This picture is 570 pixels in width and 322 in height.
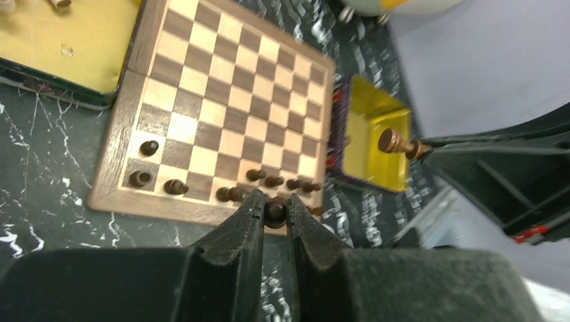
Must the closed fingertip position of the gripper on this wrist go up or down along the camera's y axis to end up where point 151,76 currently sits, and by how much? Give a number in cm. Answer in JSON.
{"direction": "up", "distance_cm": 11.2}

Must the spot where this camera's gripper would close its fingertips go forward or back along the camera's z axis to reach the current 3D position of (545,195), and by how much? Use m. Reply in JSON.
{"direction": "forward", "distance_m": 0.043}

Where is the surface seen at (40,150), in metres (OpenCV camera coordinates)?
(-0.223, -0.012, 0.268)

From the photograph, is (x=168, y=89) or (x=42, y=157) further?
(x=168, y=89)

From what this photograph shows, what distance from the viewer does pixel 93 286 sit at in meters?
0.03

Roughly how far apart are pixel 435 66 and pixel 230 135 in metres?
0.52

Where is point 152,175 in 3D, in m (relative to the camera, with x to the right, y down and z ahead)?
(-0.131, 0.012, 0.299)

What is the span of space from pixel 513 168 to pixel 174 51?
333mm

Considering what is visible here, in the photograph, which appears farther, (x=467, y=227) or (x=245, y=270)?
(x=467, y=227)

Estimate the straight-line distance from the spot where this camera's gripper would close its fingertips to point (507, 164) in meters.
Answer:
0.17

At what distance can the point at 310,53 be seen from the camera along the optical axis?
1.489 feet

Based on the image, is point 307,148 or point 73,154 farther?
point 307,148

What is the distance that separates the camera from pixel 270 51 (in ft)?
1.34

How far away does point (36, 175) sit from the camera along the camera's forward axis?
0.26 m

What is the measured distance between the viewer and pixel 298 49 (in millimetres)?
439

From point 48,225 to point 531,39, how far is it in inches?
29.49

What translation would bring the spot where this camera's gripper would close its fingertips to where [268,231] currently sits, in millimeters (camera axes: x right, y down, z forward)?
(-13, 75, 246)

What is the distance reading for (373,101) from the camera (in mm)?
550

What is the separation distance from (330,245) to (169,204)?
0.857 feet

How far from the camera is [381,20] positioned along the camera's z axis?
0.62 m

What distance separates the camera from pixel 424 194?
2.152 feet

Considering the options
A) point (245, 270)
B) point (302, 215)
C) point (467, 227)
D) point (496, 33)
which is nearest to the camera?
point (245, 270)

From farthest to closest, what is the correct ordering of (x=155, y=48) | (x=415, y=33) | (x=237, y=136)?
(x=415, y=33) → (x=237, y=136) → (x=155, y=48)

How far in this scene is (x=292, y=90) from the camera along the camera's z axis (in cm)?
42.2

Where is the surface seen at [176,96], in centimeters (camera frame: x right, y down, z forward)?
(-11.5, -7.5, 32.2)

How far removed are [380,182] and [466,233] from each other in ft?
1.20

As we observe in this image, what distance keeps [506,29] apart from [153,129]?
2.040 feet
